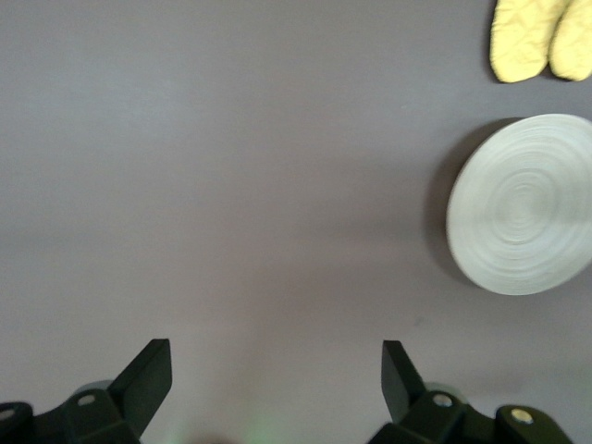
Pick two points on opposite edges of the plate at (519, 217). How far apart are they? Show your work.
Actual size ≈ 29.2 cm
Opposite edges: (519, 121), (519, 294)
Apparent size = 294 - 121 = 173 px
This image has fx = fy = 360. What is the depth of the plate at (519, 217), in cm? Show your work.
Distance = focal length × actual size / apparent size = 360 × 29.2 / 173 = 60.8 cm
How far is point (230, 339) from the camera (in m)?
0.62
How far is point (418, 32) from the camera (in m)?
0.52
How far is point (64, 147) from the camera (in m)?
0.51
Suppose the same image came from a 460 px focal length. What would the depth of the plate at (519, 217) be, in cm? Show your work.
Distance = focal length × actual size / apparent size = 460 × 29.2 / 173 = 77.6 cm
